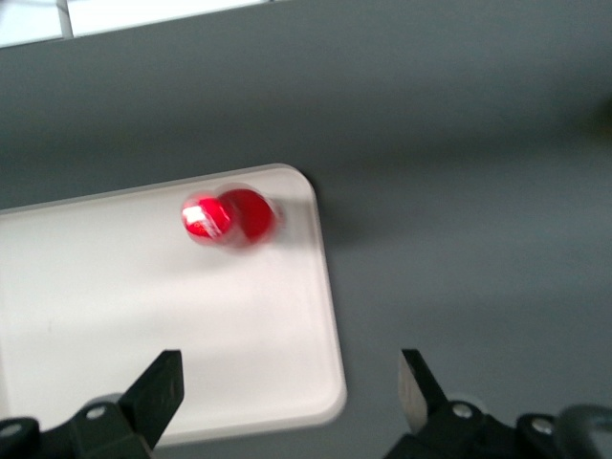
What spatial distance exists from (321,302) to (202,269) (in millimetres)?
135

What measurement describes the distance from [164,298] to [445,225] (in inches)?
12.38

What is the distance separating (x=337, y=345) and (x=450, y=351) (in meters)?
0.12

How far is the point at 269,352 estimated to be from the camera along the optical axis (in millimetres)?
399

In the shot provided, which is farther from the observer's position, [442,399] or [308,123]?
[308,123]

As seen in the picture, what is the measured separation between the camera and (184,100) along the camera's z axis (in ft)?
1.31

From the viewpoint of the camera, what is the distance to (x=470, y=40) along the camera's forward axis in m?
0.40

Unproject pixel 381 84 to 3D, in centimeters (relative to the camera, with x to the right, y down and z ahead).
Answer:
(7.6, -15.7, 39.7)

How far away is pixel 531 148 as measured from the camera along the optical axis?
394mm

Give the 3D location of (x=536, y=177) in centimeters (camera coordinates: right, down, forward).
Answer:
(24.4, -5.7, 39.4)

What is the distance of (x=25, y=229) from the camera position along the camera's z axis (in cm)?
40.5

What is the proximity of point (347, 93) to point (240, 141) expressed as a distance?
0.416ft

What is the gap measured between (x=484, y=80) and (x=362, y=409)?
1.247 feet

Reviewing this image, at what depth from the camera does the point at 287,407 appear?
39.9 cm

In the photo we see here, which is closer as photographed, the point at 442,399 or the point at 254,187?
the point at 442,399

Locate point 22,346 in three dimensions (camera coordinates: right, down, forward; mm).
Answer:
(-319, 129, 405)

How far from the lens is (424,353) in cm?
39.7

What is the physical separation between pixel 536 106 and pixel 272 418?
444 millimetres

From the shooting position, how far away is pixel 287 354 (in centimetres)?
39.9

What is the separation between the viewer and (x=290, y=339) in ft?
1.31
